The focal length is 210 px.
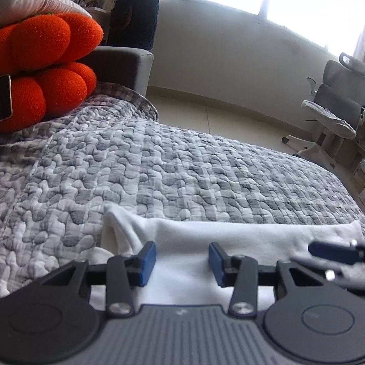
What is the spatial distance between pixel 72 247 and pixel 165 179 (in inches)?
5.56

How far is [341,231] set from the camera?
0.222m

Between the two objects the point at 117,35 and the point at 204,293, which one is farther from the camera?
the point at 117,35

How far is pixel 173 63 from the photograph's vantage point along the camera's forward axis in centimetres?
181.4

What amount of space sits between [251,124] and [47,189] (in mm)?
1996

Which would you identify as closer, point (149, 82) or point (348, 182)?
point (348, 182)

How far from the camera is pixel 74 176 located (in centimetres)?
22.3

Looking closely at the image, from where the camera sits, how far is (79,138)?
0.275m

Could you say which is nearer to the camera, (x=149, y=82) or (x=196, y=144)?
(x=196, y=144)

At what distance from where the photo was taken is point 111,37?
3.355ft

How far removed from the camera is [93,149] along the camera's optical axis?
0.267m

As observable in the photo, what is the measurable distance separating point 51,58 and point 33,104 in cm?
10.4

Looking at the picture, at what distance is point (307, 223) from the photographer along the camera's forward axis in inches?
10.07

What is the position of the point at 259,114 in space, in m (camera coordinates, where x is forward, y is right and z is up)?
(2.049, 0.813, 0.741)

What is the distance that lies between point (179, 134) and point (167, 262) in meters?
0.277

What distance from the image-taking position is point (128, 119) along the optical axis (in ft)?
1.318

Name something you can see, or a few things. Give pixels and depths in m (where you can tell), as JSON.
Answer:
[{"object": "white garment", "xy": [211, 233], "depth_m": 0.177}, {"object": "orange knotted cushion", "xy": [41, 42]}, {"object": "grey quilted bed", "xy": [154, 173], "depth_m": 0.264}, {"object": "grey office chair", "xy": [335, 104], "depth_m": 1.378}]

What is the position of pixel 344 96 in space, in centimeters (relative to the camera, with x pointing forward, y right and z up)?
(133.7, 144.1, 80.7)
